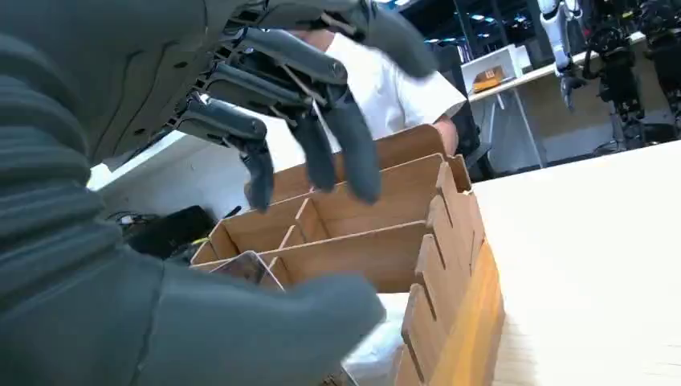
In the comparison between the point at (380, 80) and the point at (417, 357), the closer to the camera is the point at (417, 357).
Relative to the camera, the point at (368, 81) sits at a depth of 79.1 cm.
The distance between the lens and the point at (381, 63) is 76.7 cm.
The segment joining the point at (334, 266) and the point at (380, 80) has a length of 66.1 cm.
Looking through the camera, the point at (419, 116) is about 76.3 cm away.
Comparing how far the point at (334, 266) and the point at (457, 318) are from the camera, the nearer is the point at (457, 318).
